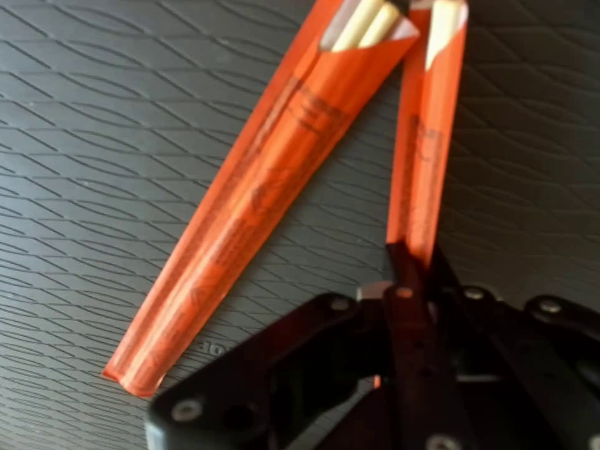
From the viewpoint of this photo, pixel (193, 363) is 23 cm away.
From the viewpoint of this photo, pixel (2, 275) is 21 cm away.
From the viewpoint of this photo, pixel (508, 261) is 16 cm away.
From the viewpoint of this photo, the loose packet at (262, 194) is 15 cm away.
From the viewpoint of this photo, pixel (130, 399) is 25 cm away.
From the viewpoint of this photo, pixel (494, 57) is 13 cm away.
